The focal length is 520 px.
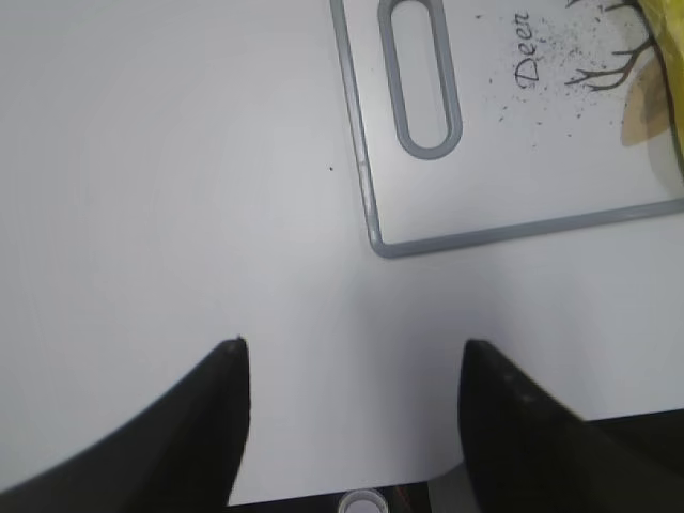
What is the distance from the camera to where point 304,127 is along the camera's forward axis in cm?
33.4

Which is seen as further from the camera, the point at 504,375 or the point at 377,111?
the point at 377,111

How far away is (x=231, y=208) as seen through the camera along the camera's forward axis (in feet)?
1.108

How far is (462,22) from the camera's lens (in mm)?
322

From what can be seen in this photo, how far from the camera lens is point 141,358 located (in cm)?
34.2

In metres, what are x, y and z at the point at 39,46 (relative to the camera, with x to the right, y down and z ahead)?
(-0.199, -0.126, 0.343)

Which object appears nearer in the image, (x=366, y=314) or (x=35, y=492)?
(x=35, y=492)

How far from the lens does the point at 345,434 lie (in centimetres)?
33.5

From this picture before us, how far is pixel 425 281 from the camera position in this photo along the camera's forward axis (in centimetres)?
33.1

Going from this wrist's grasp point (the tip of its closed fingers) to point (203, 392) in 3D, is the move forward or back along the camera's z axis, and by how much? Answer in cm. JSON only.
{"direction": "back", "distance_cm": 2.8}

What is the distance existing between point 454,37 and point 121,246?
0.248 meters

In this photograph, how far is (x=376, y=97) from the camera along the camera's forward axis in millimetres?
327

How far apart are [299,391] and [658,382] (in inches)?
8.71

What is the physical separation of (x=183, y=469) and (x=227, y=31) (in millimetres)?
311

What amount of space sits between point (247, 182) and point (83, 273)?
0.401 feet

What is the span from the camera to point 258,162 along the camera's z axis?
336mm

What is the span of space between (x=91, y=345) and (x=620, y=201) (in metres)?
0.344

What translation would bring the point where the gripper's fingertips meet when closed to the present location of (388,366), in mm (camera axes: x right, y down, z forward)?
(25, 47, 213)

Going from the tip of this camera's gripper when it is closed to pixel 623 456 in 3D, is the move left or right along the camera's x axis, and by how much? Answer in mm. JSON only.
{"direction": "right", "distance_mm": 37}

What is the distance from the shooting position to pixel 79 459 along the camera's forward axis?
0.073 meters

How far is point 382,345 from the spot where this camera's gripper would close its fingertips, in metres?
0.217

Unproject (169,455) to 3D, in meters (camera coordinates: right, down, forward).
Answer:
(-0.025, 0.030, 0.074)

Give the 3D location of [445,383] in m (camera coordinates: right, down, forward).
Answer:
(0.063, 0.090, 0.331)

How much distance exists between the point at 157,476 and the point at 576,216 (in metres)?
0.304

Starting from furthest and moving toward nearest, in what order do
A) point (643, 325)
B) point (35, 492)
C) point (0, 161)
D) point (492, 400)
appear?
1. point (0, 161)
2. point (643, 325)
3. point (492, 400)
4. point (35, 492)

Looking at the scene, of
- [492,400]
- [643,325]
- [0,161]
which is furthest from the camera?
[0,161]

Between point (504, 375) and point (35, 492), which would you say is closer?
point (35, 492)
